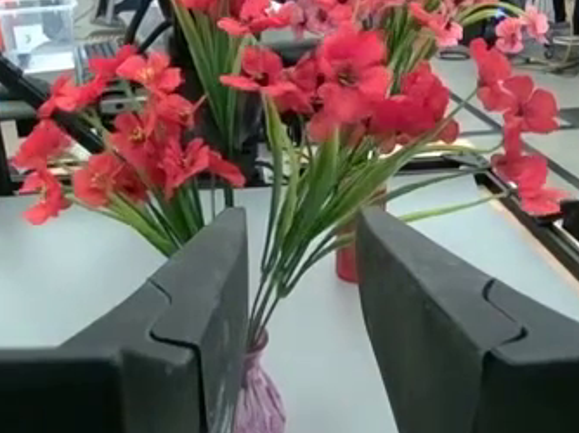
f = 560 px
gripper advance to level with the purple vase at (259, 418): 21 centimetres
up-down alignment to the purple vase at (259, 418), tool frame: down by 28 centimetres
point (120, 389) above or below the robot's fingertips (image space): below
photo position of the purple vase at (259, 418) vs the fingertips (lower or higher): lower
